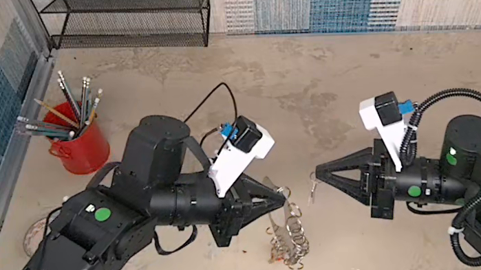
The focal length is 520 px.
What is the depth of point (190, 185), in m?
0.615
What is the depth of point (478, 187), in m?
0.600
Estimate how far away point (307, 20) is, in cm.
124.5
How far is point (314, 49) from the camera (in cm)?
121.3
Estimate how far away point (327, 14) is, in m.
1.234
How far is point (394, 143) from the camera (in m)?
0.651
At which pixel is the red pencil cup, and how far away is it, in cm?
(80, 141), 91.9 cm
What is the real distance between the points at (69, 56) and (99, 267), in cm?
81.5
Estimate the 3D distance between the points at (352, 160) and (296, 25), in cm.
63.4
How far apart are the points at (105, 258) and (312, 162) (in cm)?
57.5
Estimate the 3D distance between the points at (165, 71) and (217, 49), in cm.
13.5
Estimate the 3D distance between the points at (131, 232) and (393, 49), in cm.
83.7
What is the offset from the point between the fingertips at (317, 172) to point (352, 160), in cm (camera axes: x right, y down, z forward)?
4.4, -1.8, -2.0
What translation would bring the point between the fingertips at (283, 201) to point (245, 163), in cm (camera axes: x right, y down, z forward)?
-4.7, -6.1, -7.2
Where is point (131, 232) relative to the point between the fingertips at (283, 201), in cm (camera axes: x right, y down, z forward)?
-15.6, -0.6, -16.7
